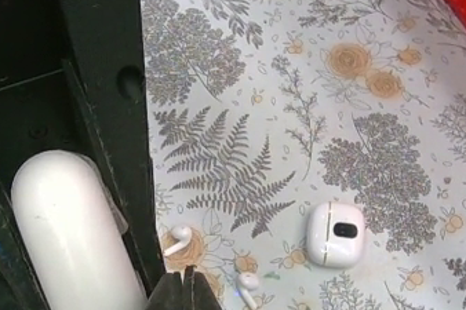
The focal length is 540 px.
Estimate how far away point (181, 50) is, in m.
0.538
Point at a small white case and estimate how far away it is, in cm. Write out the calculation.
Position in the image: (337, 225)
Endpoints: (335, 201), (335, 267)
Span in pixels = 267 - 201 = 66 px
Physical span: about 5.4 cm
Distance from the camera = focal length * physical span / span in pixels = 540 * 5.4 / 66 = 44.2 cm
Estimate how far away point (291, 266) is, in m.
0.448
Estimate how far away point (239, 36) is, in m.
0.535
